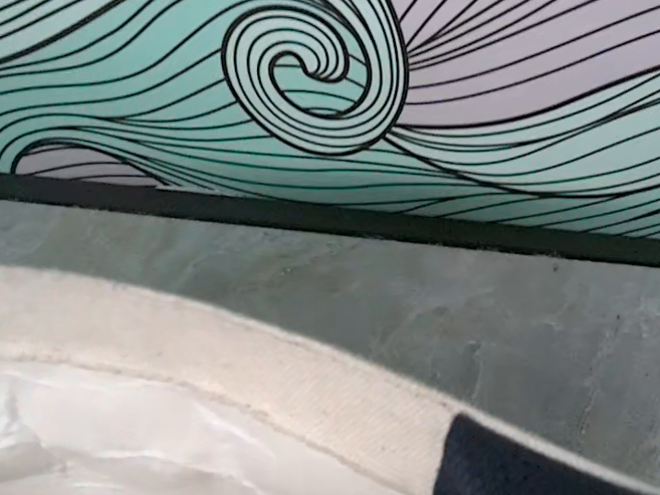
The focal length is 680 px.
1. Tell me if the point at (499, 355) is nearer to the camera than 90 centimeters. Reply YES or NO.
YES.
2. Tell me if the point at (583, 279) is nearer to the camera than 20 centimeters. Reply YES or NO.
NO.
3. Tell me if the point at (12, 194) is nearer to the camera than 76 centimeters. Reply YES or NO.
YES.
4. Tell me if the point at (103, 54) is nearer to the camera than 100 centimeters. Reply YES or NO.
YES.
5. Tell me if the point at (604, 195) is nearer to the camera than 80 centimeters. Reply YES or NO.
YES.
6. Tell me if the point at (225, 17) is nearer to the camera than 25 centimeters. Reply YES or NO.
NO.
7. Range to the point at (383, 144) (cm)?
46.9 centimeters.
